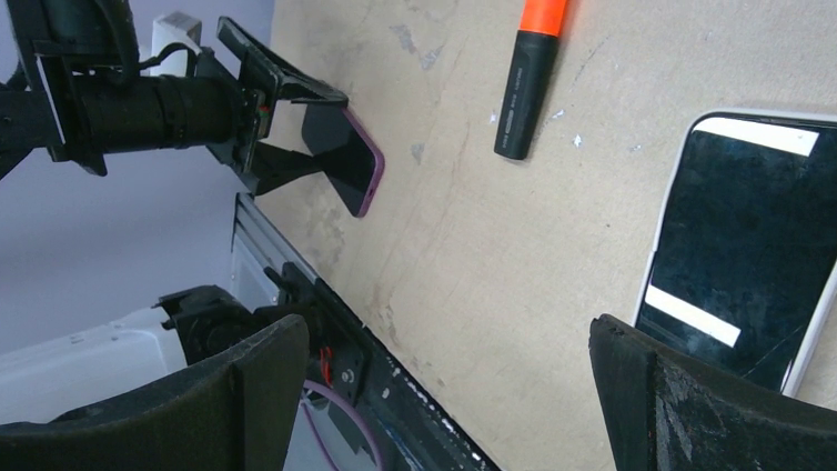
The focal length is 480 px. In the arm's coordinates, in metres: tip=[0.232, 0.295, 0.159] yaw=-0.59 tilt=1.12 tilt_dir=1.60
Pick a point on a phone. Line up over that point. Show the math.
Phone: at (779, 172)
Where the gripper would land: (661, 292)
Error right in the picture ≈ 0.050 m
Error up in the picture ≈ 0.054 m
Picture right, in the arm's axes = (cos(yaw), sin(yaw)) = (cos(-0.59), sin(-0.59)) = (0.831, -0.556)
Picture up, in the arm's axes = (-sin(yaw), cos(yaw)) = (0.556, 0.831)
Move = error right · picture right + error up · picture up = 0.050 · (0.831, -0.556) + 0.054 · (0.556, 0.831) = (0.072, 0.017) m
Goal = tip + move = (0.232, 0.295) + (0.072, 0.017) = (0.304, 0.312) m
Distance to move = √(0.072² + 0.017²) = 0.074 m
Lined up to begin with (within 0.02 m)? 0.074 ≥ 0.02, so no
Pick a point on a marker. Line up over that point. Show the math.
Marker: at (541, 22)
Where the gripper would land: (661, 292)
Error right in the picture ≈ -0.069 m
Error up in the picture ≈ 0.149 m
Picture right, in the arm's axes = (cos(yaw), sin(yaw)) = (cos(-0.59), sin(-0.59)) = (0.831, -0.556)
Picture up, in the arm's axes = (-sin(yaw), cos(yaw)) = (0.556, 0.831)
Move = error right · picture right + error up · picture up = -0.069 · (0.831, -0.556) + 0.149 · (0.556, 0.831) = (0.026, 0.162) m
Goal = tip + move = (0.232, 0.295) + (0.026, 0.162) = (0.258, 0.457) m
Distance to move = √(0.026² + 0.162²) = 0.164 m
Lined up to begin with (within 0.02 m)? 0.164 ≥ 0.02, so no
